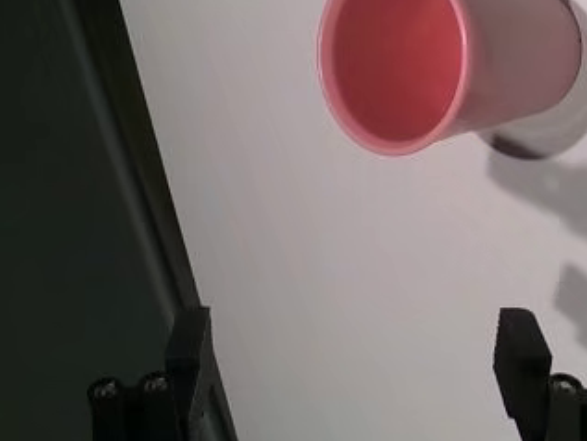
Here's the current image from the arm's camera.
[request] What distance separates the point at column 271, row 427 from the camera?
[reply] Approx. 18.3 inches.
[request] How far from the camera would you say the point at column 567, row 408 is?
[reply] Approx. 5.6 inches.
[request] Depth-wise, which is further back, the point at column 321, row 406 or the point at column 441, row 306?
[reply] The point at column 321, row 406.
